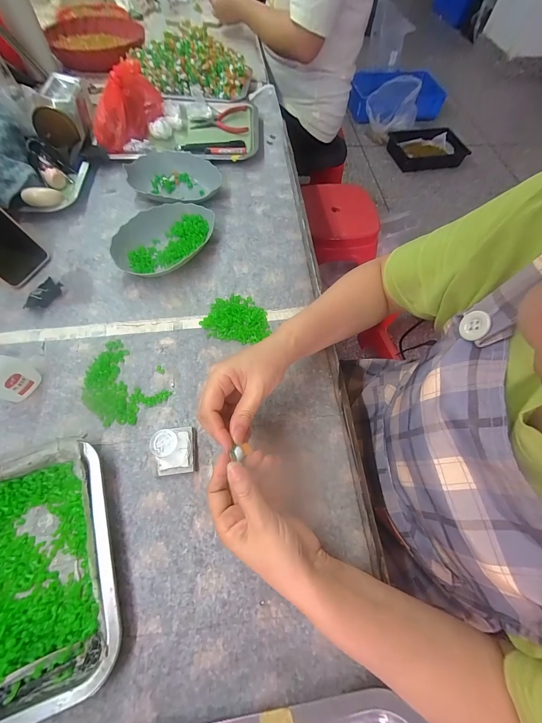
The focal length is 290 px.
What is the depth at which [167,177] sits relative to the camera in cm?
51.7

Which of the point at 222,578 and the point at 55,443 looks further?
the point at 55,443

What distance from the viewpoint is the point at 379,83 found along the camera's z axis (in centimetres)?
178.1

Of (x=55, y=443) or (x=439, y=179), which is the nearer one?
(x=55, y=443)

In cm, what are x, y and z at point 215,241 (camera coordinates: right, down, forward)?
(-9.2, -19.4, 47.1)

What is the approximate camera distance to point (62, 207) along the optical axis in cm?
46.8

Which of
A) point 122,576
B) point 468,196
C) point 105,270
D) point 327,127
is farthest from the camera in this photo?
point 468,196

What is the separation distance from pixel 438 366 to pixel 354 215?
2.745 ft

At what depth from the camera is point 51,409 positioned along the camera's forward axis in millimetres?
338

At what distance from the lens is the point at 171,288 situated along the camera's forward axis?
42.8 centimetres

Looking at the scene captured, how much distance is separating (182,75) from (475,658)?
983mm

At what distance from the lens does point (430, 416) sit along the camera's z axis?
252mm

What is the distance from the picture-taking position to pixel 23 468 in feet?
0.946

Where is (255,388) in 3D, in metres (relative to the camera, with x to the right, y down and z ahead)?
(-0.015, 0.026, 0.265)

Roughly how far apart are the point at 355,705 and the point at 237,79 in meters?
0.997

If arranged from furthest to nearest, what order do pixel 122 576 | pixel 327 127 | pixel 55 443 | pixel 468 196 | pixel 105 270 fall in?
1. pixel 468 196
2. pixel 327 127
3. pixel 105 270
4. pixel 55 443
5. pixel 122 576

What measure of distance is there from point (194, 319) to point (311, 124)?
0.900 metres

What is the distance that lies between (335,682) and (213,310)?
408 millimetres

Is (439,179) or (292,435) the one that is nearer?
(292,435)

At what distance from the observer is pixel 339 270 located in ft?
3.614

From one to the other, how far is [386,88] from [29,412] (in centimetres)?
240.4

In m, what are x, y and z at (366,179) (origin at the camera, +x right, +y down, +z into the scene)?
(0.550, -1.051, 1.705)

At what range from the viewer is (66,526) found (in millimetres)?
280
